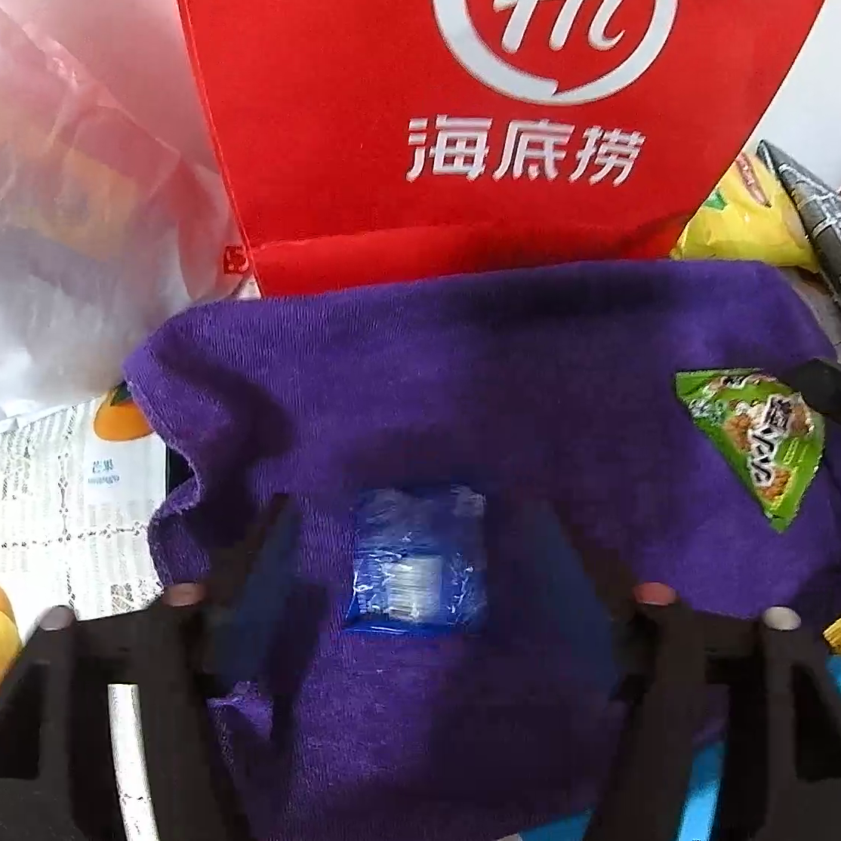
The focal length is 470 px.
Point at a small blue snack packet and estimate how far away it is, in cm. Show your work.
Pixel: (420, 546)
Edges: (353, 559), (485, 559)
Size in the image = 485 - 353 = 132 px
Physical size ≈ 4.6 cm
Distance from the camera = focal length · physical size / size in the image = 470 · 4.6 / 132 = 16.4 cm
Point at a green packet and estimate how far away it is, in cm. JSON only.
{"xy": [759, 423], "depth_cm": 16.4}
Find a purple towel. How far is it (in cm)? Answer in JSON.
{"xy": [516, 386], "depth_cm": 20.0}
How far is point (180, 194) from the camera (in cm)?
17.7
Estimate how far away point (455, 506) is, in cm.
15.8
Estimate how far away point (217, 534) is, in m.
0.143
